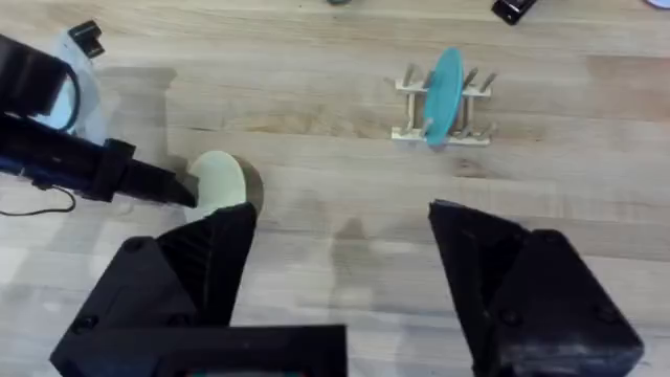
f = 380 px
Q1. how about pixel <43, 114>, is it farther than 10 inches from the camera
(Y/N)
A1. Y

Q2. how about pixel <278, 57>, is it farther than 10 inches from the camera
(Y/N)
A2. Y

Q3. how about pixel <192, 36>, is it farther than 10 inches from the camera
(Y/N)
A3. Y

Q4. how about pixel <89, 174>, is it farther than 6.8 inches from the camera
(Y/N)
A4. Y

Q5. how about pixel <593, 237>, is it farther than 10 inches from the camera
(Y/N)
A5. Y

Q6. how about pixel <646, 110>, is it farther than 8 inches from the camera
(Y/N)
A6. Y

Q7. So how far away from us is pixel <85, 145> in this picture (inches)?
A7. 16.1 inches

